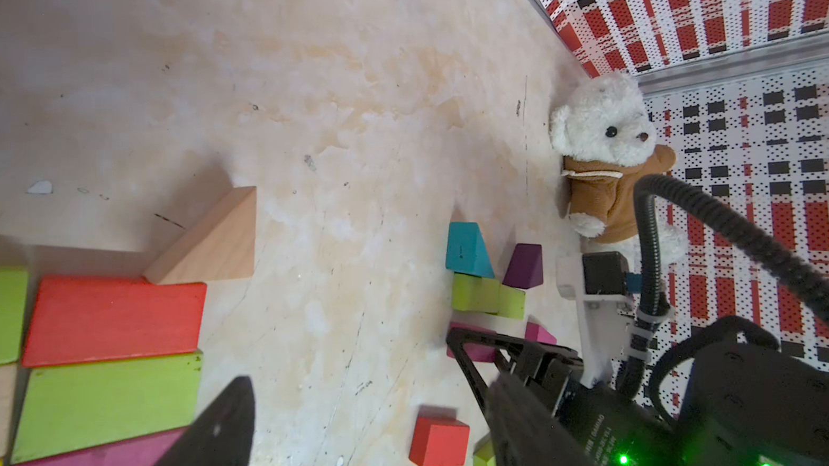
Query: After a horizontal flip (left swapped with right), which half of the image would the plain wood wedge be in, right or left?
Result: right
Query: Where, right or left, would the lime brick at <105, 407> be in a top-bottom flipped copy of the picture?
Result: left
